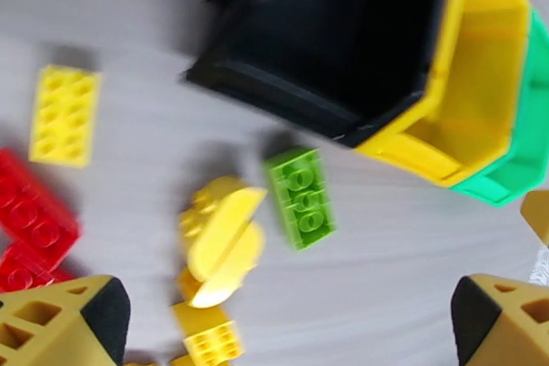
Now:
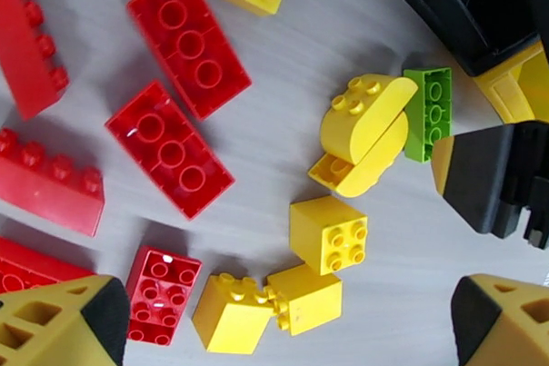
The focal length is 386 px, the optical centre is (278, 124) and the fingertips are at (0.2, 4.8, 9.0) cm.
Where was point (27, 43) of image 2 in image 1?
out of view
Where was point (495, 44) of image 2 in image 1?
[367, 113]
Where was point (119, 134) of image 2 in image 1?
[2, 287]
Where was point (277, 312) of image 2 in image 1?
out of view
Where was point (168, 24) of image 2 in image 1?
[2, 203]
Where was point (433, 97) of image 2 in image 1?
[301, 185]
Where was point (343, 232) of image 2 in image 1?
[208, 338]
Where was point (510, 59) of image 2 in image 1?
[391, 124]
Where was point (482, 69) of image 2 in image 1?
[355, 142]
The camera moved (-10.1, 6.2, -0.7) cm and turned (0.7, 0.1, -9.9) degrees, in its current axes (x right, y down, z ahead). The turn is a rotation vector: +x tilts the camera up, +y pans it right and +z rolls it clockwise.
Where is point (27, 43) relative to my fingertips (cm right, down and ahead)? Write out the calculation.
Match in image 1: out of view, so can't triangulate
Estimated depth ≈ 12.7 cm
Right of the camera ≈ -10.2 cm
Down from the camera ≈ -3.3 cm
Offset = (right, down, depth) - fingertips = (-10.2, -3.3, 12.7) - (0.2, 4.8, 9.0) = (-10.4, -8.1, 3.7) cm
Between the fingers? no
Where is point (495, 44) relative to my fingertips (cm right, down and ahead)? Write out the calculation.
Match in image 1: (367, 113)
Lens distortion: too large to triangulate
Estimated depth ≈ 24.1 cm
Right of the camera ≈ 15.8 cm
Down from the camera ≈ -5.9 cm
Offset = (right, down, depth) - fingertips = (15.8, -5.9, 24.1) - (0.2, 4.8, 9.0) = (15.6, -10.7, 15.1) cm
Between the fingers? no
